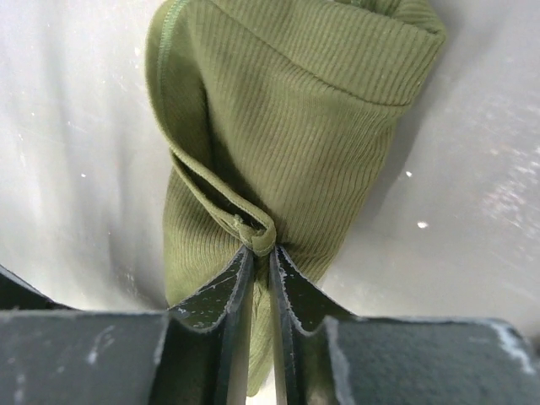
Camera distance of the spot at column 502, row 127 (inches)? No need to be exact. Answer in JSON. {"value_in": 4}
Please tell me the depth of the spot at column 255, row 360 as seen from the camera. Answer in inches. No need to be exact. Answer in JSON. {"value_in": 6}
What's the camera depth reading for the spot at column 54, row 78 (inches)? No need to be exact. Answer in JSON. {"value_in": 7}
